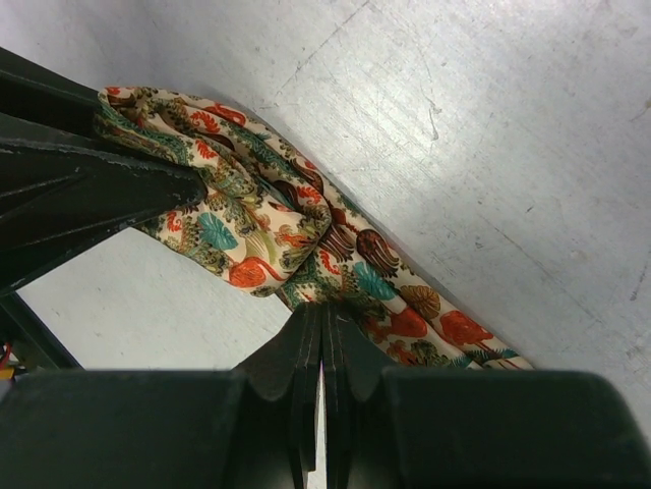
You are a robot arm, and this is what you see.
Operator: What's the distance from my viewpoint to pixel (241, 296)? Tell me briefly.
Robot: Pixel (241, 296) has a depth from the camera of 7.2 inches.
Operator: What's the distance from my viewpoint to pixel (197, 340)? Tell me briefly.
Robot: Pixel (197, 340) has a depth from the camera of 8.6 inches.
Operator: What's the distance from my viewpoint to pixel (279, 141)? Tell me briefly.
Robot: Pixel (279, 141) has a depth from the camera of 5.4 inches.
Operator: What's the distance from my viewpoint to pixel (489, 165)? Tell me briefly.
Robot: Pixel (489, 165) has a depth from the camera of 4.3 inches.
Operator: What's the distance from my viewpoint to pixel (314, 138)? Tell me briefly.
Robot: Pixel (314, 138) has a depth from the camera of 5.2 inches.
Operator: What's the distance from my viewpoint to pixel (235, 155)? Tell me briefly.
Robot: Pixel (235, 155) has a depth from the camera of 5.2 inches.
